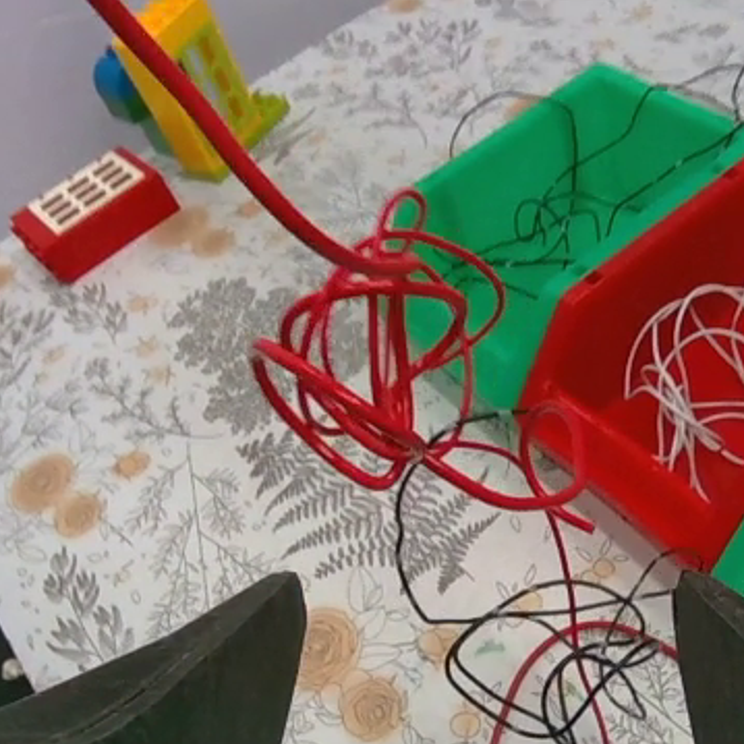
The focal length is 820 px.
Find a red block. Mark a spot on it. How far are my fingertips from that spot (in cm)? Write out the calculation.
Where the fingertips would meet: at (486, 594), depth: about 14.9 cm
Red block: at (94, 212), depth: about 55.2 cm
Forward = object depth - fingertip depth = 55.2 - 14.9 = 40.3 cm
Right of the fingertips: about -27.2 cm
Down from the fingertips: about -20.9 cm
Total distance = sqrt(forward^2 + right^2 + down^2) = sqrt(40.3^2 + (-27.2)^2 + (-20.9)^2) = 52.9 cm
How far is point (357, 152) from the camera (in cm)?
58.7
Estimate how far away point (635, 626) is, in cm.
34.7
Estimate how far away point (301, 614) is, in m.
0.149
